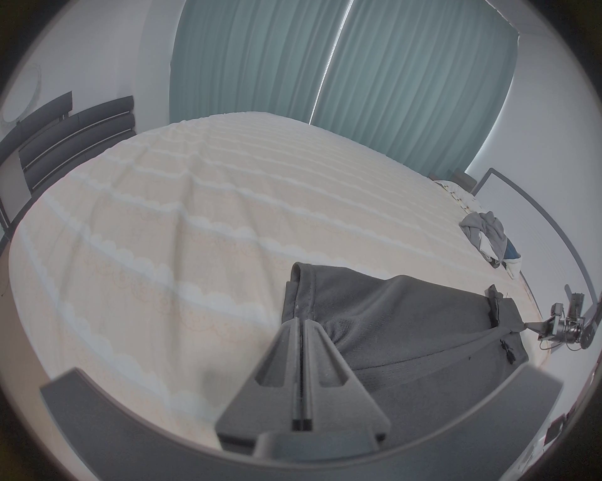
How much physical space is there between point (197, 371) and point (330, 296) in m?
0.12

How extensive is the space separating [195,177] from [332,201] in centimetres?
22.9

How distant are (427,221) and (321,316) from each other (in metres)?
0.43

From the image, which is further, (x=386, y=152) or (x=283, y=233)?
(x=386, y=152)

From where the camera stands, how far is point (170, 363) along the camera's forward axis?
7.4 cm

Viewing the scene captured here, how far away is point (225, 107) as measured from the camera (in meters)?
1.28

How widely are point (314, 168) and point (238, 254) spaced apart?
288 millimetres

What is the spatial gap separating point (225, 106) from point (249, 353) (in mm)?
2012

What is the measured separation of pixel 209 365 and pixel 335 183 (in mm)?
353

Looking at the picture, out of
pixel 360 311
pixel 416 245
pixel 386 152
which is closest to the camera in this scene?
pixel 360 311

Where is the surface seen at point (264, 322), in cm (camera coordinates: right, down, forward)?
(-2.8, 6.5, 11.9)

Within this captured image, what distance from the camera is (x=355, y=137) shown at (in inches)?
51.08

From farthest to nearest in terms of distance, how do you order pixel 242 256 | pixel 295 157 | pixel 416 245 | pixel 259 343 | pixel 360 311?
pixel 295 157 → pixel 416 245 → pixel 242 256 → pixel 360 311 → pixel 259 343

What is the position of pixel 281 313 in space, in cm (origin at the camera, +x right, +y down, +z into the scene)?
(-1.5, 6.1, 12.8)

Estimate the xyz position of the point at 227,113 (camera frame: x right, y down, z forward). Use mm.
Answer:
(-361, -631, 640)

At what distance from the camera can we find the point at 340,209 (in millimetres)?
267

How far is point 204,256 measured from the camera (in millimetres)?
141

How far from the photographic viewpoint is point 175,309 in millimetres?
100

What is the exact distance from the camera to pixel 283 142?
1.492 feet

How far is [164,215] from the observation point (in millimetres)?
154

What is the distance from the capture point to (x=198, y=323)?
0.10 meters

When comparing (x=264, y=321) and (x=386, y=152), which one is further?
(x=386, y=152)

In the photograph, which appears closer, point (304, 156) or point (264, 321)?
point (264, 321)
